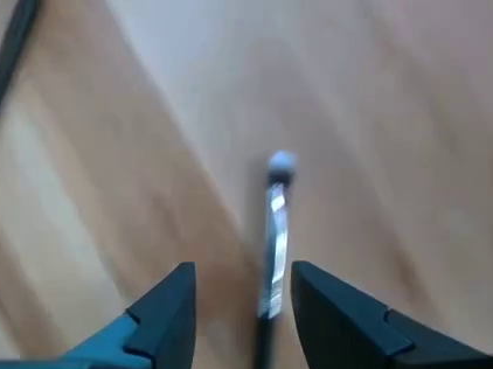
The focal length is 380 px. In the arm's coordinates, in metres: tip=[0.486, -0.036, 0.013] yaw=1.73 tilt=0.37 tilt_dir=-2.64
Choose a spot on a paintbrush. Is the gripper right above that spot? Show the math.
Paintbrush: pixel (271, 252)
Where the gripper would land: (252, 265)
Error right in the picture: about 0.006 m
Error up in the picture: about 0.004 m
Picture right, in the arm's axes = (cos(yaw), sin(yaw)) = (cos(1.73), sin(1.73)) = (-0.159, 0.987)
Picture up, in the arm's axes = (-sin(yaw), cos(yaw)) = (-0.987, -0.159)
Move = error right * picture right + error up * picture up = 0.006 * (-0.159, 0.987) + 0.004 * (-0.987, -0.159) = (-0.005, 0.005) m
Goal = tip + move = (0.486, -0.036) + (-0.005, 0.005) = (0.481, -0.031) m
Distance to move = sqrt((-0.005)^2 + 0.005^2) = 0.007 m
Lined up (within 0.02 m)? 0.007 < 0.02, so yes
